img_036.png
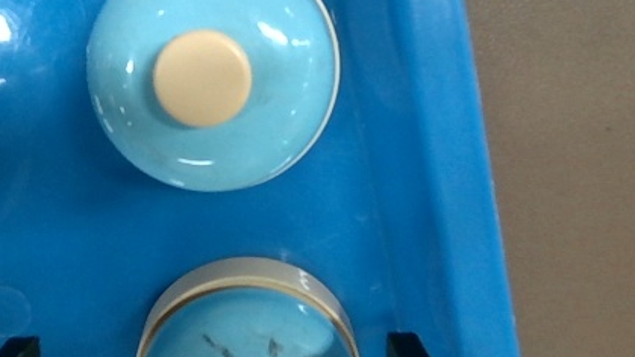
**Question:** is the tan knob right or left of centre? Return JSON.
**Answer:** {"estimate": "left"}

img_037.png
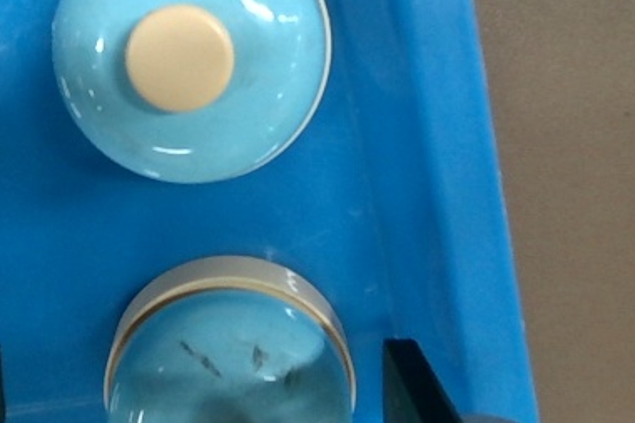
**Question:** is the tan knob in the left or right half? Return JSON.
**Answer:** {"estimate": "left"}

